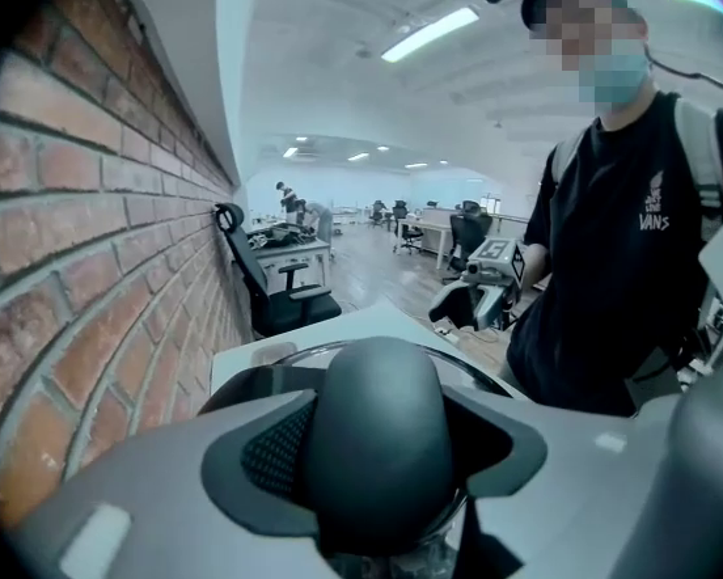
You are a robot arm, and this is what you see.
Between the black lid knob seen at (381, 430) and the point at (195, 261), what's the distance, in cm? 71.7cm.
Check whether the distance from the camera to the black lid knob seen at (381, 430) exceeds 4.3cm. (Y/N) Y.
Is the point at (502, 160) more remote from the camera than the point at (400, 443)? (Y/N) Y.
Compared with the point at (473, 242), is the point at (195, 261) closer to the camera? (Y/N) Y.
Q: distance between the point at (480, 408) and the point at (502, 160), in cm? 549.3cm.
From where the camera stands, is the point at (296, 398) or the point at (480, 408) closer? The point at (480, 408).
